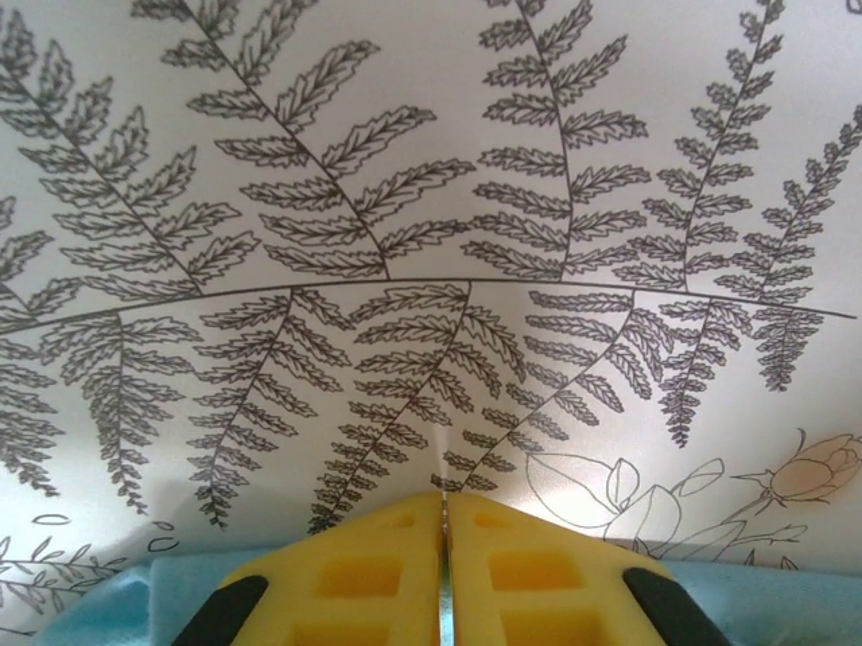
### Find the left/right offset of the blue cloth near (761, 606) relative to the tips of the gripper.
6.7 cm to the right to line up with the blue cloth near (761, 606).

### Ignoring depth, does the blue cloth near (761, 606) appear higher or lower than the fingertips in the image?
The blue cloth near (761, 606) is lower in the image.

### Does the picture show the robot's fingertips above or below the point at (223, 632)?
The robot's fingertips appear above the point at (223, 632) in the picture.

